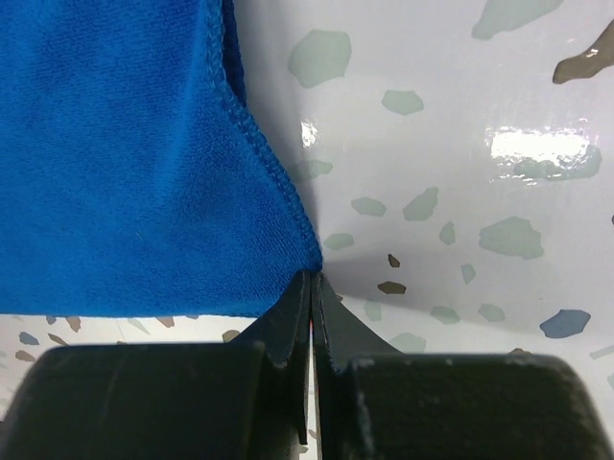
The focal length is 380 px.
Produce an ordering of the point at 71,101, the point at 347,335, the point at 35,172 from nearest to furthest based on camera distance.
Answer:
the point at 347,335
the point at 71,101
the point at 35,172

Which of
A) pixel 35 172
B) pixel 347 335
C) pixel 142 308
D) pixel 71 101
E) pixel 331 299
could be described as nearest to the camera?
pixel 347 335

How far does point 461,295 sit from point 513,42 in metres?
0.082

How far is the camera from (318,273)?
14.2 centimetres

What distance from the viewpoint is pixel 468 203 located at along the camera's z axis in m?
0.118

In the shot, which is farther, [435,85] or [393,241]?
[393,241]

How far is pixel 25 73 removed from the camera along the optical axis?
136 mm

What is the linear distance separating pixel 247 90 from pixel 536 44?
8.1 cm

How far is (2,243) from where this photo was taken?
189 millimetres

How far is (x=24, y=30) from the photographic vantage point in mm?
125

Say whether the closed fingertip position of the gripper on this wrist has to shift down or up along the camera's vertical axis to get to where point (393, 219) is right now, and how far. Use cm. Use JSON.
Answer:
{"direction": "up", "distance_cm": 2.3}

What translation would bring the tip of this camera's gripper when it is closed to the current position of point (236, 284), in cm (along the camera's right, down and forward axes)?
(-3.2, 0.3, 1.3)

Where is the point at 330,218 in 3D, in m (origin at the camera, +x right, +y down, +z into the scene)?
(0.006, -0.006, 0.136)

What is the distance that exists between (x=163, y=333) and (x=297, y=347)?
0.483 ft

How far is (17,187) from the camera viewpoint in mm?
165

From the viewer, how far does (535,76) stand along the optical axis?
0.096 metres

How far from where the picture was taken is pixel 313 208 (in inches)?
5.32

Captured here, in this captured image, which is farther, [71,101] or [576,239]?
[71,101]

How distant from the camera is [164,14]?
0.113 meters

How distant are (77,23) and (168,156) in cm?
4.9

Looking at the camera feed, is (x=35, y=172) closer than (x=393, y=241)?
No

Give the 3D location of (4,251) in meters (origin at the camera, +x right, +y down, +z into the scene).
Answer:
(-0.159, 0.008, 0.191)

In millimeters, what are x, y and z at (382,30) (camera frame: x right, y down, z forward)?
(18, -55, 100)

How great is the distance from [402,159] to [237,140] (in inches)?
2.19

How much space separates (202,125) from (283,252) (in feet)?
0.181

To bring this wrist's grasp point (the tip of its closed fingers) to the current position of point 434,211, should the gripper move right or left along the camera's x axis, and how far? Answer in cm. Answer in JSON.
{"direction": "right", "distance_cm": 4.0}

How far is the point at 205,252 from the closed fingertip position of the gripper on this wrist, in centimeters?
4.6
